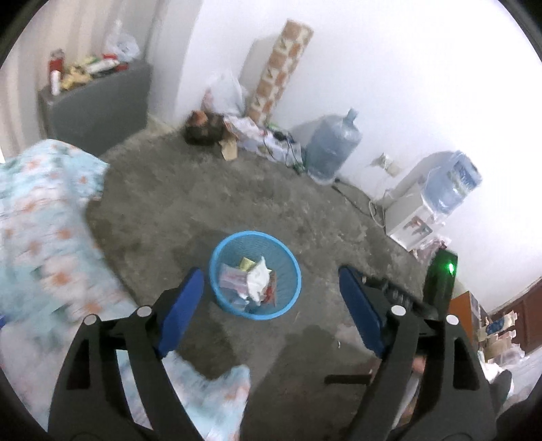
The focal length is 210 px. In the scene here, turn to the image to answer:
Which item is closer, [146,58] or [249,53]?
[146,58]

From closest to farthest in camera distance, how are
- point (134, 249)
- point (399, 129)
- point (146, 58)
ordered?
point (134, 249) < point (146, 58) < point (399, 129)

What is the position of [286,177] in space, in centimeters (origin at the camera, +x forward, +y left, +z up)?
(116.5, -7.9, 21.5)

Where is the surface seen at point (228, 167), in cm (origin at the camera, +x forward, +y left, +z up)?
(103.6, 22.7, 24.9)

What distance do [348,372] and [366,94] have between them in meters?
1.43

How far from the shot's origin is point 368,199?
140.2cm

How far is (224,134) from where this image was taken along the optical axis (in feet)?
3.47

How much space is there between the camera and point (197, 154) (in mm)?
1010

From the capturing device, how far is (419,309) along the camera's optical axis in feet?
0.49

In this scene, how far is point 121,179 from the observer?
2.445 ft

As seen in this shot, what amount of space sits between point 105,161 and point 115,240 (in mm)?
457

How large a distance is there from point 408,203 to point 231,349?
1.29m

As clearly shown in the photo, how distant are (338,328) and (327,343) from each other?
0.09m

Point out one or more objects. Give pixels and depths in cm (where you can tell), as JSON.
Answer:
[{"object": "round blue mesh wastebasket", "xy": [217, 251]}, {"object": "water jug", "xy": [334, 146]}, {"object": "yellow wrapper", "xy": [246, 263], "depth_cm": 65.7}, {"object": "dispenser", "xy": [413, 210], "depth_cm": 107.3}, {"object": "patterned roll", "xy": [281, 68], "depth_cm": 94.8}, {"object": "crumpled white paper", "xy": [258, 279], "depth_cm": 62.1}]

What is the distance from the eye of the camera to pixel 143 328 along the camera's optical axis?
0.07 metres

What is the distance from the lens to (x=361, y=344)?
72.8 cm

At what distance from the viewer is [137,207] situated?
71.4 centimetres
